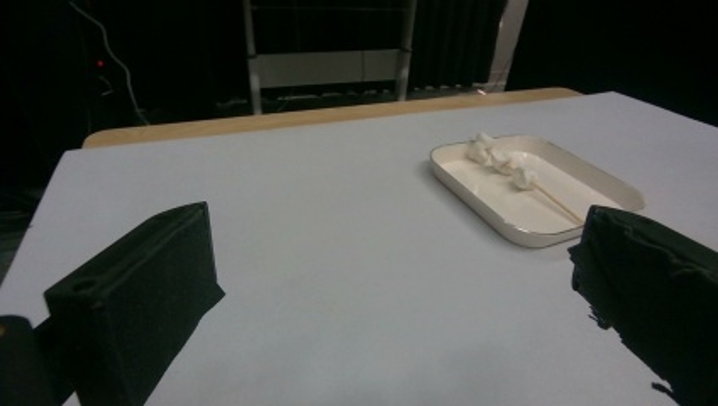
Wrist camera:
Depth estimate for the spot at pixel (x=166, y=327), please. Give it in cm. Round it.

7 centimeters

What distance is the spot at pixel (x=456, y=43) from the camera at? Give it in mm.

2281 millimeters

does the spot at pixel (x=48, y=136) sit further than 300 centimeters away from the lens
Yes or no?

no

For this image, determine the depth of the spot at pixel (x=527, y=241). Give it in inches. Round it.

11 inches

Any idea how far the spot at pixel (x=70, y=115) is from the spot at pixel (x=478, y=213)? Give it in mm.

1398 millimeters

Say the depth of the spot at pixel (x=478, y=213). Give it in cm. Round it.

30 centimeters

